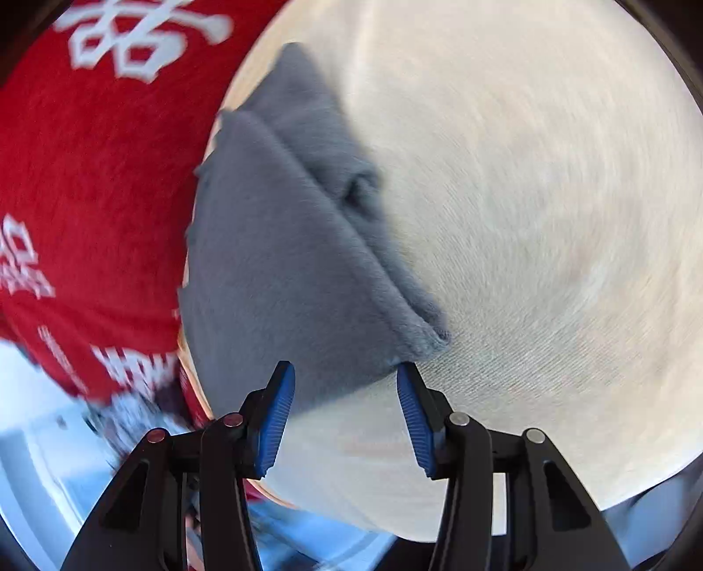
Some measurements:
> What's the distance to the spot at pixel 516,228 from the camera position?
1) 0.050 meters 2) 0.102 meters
2)
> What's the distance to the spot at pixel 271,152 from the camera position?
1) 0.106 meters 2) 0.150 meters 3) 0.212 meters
2)
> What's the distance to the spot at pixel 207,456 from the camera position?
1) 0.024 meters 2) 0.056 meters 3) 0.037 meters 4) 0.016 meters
2)
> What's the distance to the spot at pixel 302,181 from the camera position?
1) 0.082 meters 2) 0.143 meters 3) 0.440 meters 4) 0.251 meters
2)
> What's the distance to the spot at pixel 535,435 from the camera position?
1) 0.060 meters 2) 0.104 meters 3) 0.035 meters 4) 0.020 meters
1)
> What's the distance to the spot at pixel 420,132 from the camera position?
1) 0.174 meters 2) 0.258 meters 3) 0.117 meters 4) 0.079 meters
3)
